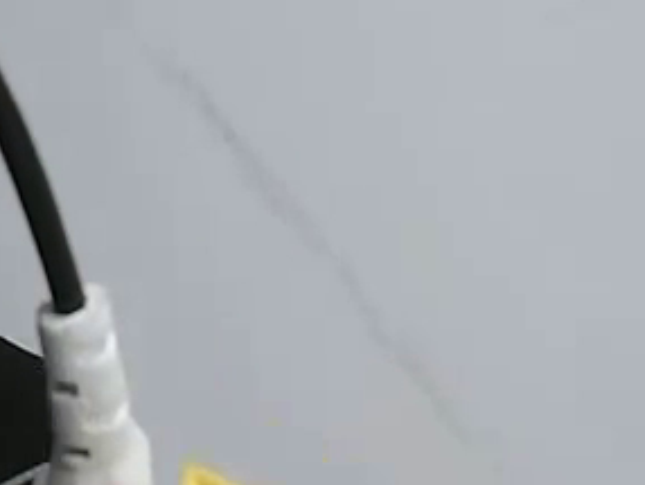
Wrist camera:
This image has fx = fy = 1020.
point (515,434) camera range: 655 mm
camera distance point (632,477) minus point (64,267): 529 mm
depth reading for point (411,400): 669 mm
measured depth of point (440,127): 673 mm
